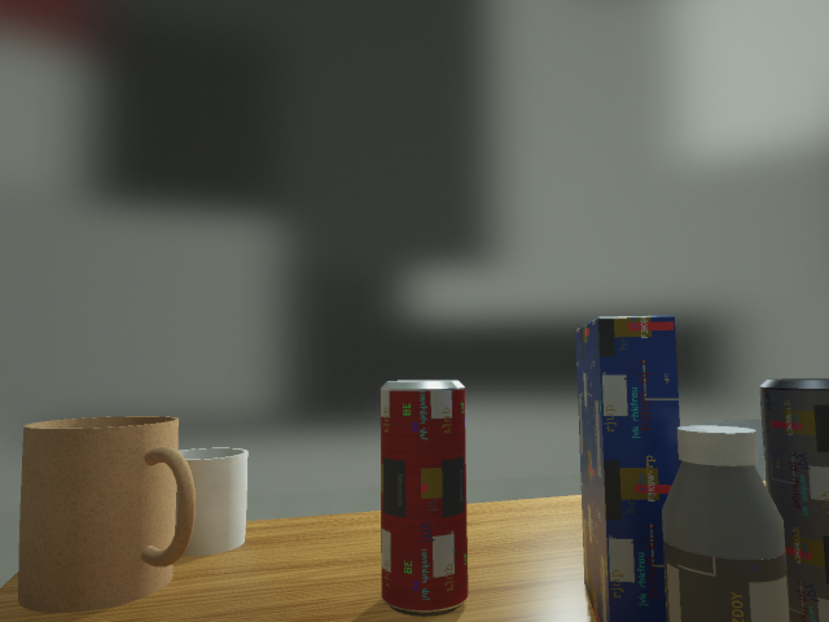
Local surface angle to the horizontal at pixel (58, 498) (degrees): 90°
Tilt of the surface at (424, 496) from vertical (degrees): 0°
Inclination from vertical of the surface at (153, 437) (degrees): 0°
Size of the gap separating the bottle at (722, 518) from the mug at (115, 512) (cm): 26.6 cm
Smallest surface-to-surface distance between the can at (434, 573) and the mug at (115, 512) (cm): 11.4 cm
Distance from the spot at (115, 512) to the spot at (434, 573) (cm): 19.8 cm
